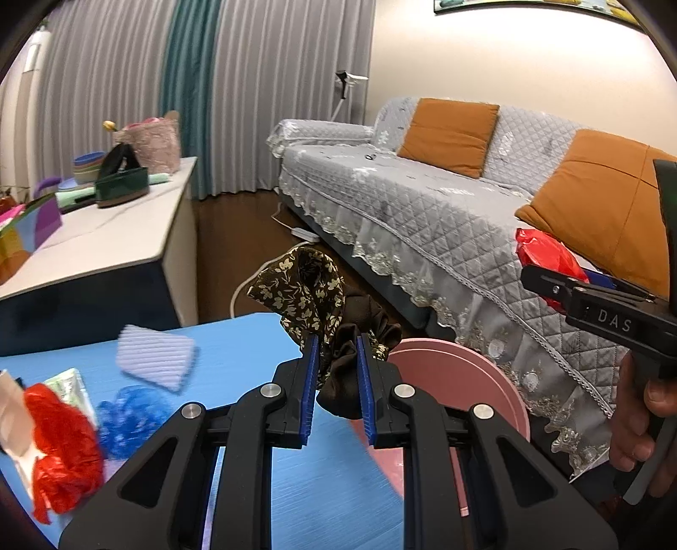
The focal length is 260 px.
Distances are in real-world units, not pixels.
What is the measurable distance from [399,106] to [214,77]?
1.35 meters

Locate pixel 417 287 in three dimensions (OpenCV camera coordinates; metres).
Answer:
(0.195, 0.029, 0.627)

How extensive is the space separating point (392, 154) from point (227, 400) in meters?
1.48

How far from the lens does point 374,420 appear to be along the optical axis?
66 mm

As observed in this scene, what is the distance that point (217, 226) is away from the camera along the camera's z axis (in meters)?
1.35

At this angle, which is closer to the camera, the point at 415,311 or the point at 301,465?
the point at 301,465

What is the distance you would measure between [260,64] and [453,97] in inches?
56.08

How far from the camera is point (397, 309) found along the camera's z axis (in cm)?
74.7

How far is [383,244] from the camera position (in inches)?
28.64

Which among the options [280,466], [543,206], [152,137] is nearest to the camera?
[280,466]

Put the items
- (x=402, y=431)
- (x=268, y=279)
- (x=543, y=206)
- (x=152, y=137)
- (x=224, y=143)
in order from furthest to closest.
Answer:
(x=224, y=143) > (x=152, y=137) > (x=543, y=206) > (x=268, y=279) > (x=402, y=431)

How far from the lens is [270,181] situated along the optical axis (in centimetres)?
202.3

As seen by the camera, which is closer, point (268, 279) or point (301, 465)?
point (268, 279)

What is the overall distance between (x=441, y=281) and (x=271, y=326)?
41.2 centimetres

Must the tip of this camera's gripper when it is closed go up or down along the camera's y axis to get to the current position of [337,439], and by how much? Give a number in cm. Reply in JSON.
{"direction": "down", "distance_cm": 10.2}

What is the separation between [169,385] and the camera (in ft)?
0.64

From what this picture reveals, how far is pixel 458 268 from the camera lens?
1.665 ft

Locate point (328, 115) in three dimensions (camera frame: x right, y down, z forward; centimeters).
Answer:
(-8.9, -137.2, 192.5)

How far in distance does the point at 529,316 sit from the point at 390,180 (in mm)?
497

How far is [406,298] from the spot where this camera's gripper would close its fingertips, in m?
0.59

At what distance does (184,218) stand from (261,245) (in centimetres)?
68.8

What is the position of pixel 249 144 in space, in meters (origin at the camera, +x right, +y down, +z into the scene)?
(-0.703, -1.031, 1.766)

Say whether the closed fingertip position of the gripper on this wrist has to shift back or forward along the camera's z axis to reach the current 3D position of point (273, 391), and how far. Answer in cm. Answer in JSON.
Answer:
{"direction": "back", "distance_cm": 5.6}

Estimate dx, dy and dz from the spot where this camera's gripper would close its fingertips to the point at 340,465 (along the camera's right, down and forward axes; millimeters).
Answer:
(1, 116, 37)

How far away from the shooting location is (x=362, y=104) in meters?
1.94

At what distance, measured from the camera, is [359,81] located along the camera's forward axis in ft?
5.52

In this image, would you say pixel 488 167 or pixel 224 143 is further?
pixel 224 143
